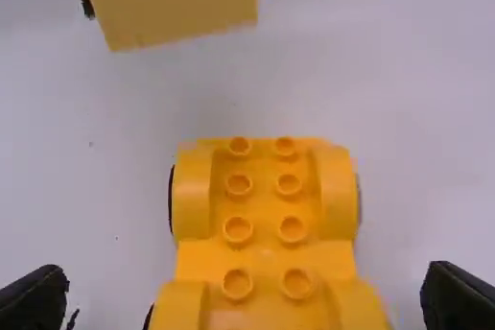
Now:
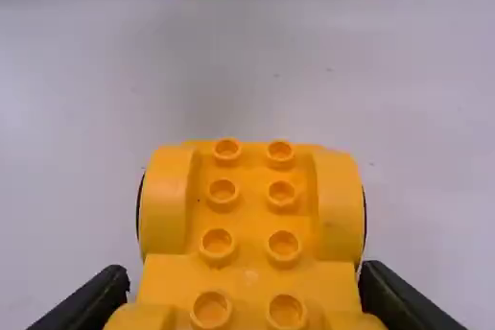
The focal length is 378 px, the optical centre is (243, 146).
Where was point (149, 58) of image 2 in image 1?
[100, 99]
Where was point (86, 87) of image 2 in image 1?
[39, 145]
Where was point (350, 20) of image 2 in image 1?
[298, 27]
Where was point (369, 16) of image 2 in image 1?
[316, 20]
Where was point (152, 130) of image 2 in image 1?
[120, 187]
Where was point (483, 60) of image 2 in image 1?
[428, 58]
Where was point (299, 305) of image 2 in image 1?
moved
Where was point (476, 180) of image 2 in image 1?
[438, 192]
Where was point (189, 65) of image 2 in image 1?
[144, 103]
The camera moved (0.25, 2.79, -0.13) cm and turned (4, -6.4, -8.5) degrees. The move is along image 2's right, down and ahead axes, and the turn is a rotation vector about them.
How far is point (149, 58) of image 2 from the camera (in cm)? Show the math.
In image 1: (100, 99)
Lens distortion: small
Corrected for the turn = (100, 99) rotated by (-4, 6.4, 8.5) degrees = (153, 110)
Disparity in y = 110 - 58 = 52 px
Pixels from centre = 110 - 146 = -36 px
Depth = (focal length · move down - pixels from centre · move ahead) / disparity = (378 · 2.79 - (-36) · (-0.13)) / 52 = (1054.62 - 4.68) / 52 = 1049.94 / 52 = 20.2 cm
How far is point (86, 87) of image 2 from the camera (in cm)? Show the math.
In image 1: (39, 145)
Lens distortion: small
Corrected for the turn = (39, 145) rotated by (-4, 6.4, 8.5) degrees = (91, 145)
Disparity in y = 145 - 87 = 58 px
Pixels from centre = 145 - 146 = -1 px
Depth = (focal length · move down - pixels from centre · move ahead) / disparity = (378 · 2.79 - (-1) · (-0.13)) / 58 = (1054.62 - 0.13) / 58 = 1054.49 / 58 = 18.2 cm
